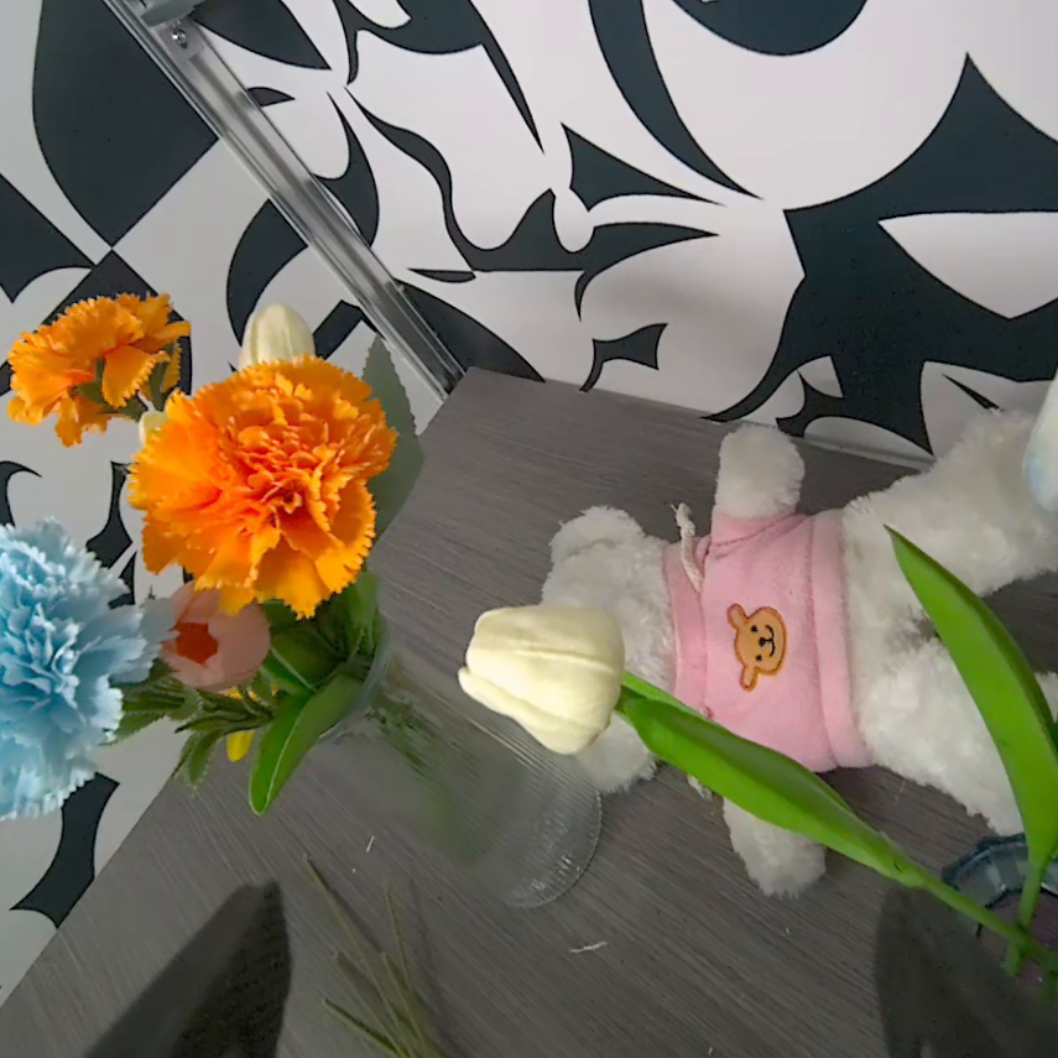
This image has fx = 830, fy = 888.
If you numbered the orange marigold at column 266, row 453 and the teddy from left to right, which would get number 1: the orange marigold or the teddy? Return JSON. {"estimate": "the orange marigold"}
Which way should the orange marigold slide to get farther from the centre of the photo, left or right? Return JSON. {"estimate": "left"}
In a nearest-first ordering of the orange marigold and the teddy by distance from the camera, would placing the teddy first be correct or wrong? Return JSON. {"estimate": "wrong"}
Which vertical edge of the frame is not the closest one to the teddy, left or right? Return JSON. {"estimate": "left"}
